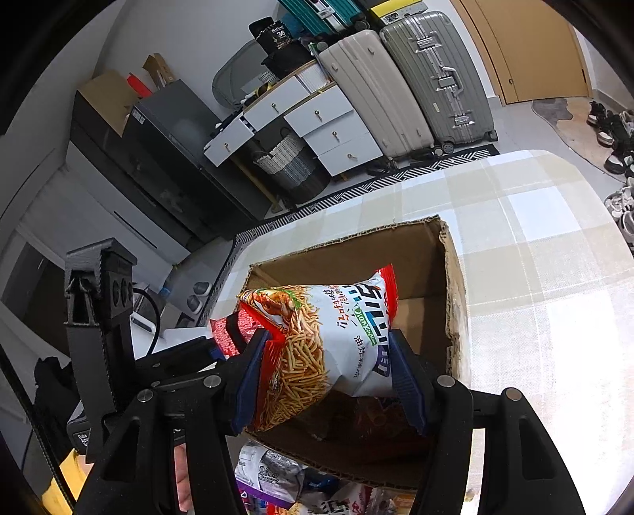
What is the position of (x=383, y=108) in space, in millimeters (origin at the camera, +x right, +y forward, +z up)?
(313, 1134, 957)

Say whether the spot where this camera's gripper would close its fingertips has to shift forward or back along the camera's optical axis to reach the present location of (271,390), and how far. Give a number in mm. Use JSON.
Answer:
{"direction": "back", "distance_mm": 33}

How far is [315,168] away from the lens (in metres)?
1.761

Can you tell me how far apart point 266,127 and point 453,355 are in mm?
1850

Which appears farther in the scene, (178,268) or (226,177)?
(178,268)

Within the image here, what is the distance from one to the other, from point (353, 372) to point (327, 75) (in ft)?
4.962

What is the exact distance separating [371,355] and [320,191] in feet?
6.128

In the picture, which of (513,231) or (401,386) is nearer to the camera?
(401,386)

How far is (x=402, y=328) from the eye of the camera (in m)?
0.241

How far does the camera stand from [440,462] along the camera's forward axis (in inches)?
1.67

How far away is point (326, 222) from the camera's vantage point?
0.457 meters

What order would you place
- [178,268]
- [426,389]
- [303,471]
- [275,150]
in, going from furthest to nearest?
[178,268]
[275,150]
[303,471]
[426,389]

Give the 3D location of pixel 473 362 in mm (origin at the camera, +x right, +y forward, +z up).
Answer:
(133, 185, -80)

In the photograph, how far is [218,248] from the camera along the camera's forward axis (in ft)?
8.044

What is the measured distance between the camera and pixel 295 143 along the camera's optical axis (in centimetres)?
158.6

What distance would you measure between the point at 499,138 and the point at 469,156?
313mm

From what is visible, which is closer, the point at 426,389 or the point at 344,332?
the point at 426,389

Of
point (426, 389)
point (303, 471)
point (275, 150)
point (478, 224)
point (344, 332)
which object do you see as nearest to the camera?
point (426, 389)

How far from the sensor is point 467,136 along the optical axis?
1.129 meters

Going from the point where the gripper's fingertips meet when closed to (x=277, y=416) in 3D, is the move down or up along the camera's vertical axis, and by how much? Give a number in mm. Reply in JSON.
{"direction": "down", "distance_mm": 29}

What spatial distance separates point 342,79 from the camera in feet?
3.346

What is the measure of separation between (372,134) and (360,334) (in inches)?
60.40

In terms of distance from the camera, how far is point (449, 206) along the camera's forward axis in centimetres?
30.4

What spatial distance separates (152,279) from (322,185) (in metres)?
2.983

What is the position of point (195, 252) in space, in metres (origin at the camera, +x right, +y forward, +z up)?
(-1.805, 2.933, 0.304)

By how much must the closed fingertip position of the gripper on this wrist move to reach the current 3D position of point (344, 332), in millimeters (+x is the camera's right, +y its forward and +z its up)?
(6, -23, 11)

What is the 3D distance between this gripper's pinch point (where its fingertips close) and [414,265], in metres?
0.114
